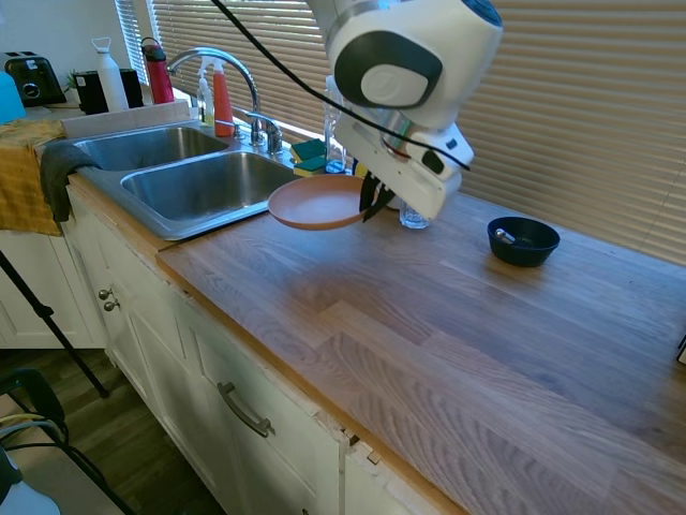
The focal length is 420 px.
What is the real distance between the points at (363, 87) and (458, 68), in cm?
10.1
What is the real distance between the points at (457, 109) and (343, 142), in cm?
17.8
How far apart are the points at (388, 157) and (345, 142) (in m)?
0.074
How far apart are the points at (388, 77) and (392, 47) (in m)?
0.028
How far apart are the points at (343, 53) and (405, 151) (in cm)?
15.3
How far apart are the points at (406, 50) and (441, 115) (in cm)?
10.3
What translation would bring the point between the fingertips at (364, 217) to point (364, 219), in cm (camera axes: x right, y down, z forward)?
-0.1, 0.5, -1.4
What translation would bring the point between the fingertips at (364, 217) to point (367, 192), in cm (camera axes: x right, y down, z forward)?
0.1, -3.3, -4.6
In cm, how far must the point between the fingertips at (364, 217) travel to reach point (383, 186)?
8.5
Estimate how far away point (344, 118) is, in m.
0.585
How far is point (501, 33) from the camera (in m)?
0.423
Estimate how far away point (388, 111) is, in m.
0.509
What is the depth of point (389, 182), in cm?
58.8
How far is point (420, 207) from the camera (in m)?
0.573
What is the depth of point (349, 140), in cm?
59.8
